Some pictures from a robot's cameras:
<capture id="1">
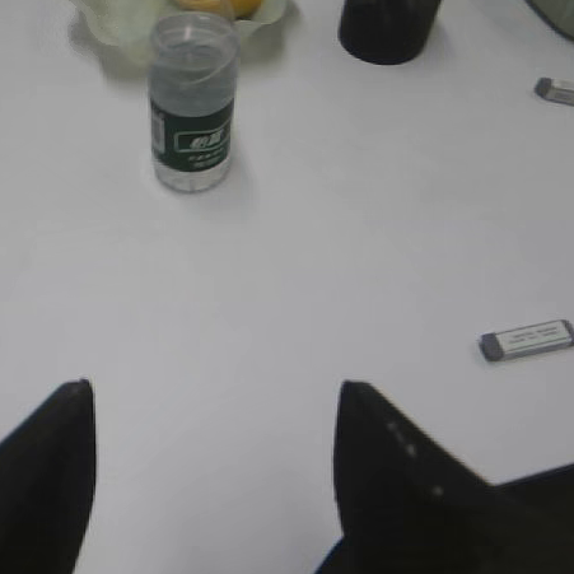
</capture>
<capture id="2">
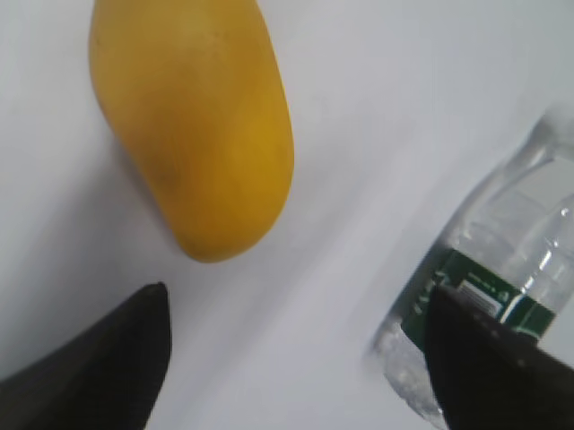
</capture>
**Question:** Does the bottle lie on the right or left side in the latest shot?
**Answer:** right

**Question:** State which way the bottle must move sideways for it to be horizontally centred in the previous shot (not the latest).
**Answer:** right

